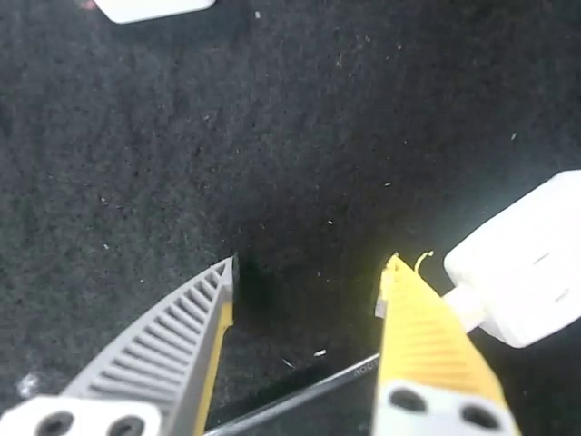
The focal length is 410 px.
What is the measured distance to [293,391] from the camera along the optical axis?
0.423 ft

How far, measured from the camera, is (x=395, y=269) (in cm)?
11.4

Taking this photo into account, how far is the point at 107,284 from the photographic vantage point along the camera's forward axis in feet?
0.404

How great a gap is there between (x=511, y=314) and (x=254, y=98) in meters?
0.091

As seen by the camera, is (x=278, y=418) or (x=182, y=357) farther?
(x=278, y=418)

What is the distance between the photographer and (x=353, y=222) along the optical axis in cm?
12.6

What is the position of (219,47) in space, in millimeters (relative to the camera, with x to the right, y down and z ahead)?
(-17, -47, 120)

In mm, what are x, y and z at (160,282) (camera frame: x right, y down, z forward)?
(-36, 21, 124)

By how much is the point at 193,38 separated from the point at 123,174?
44 mm

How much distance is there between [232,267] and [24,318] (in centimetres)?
6.4

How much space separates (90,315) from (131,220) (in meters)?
0.031

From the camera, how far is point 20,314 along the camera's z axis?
0.123 metres

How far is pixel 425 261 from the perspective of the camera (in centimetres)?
12.7

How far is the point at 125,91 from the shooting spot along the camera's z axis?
0.119 meters

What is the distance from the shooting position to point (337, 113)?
0.403 feet

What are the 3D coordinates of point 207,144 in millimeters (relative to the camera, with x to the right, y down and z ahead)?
(-21, -20, 121)

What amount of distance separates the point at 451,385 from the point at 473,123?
0.264 feet

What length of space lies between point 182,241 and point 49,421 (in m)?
0.062

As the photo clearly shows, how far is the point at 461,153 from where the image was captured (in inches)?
4.94

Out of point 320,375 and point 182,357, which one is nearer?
point 182,357
